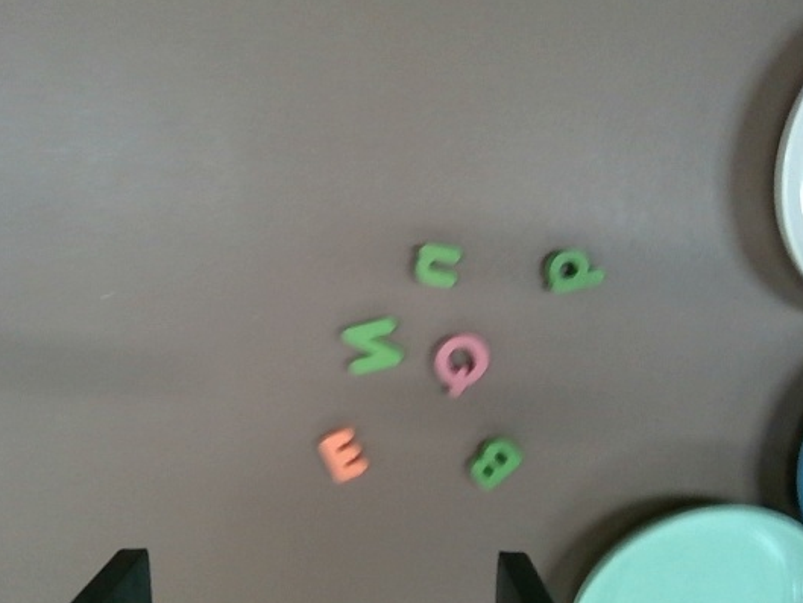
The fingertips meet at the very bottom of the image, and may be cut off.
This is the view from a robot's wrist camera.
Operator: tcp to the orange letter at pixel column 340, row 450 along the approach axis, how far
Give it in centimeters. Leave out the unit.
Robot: 21.5
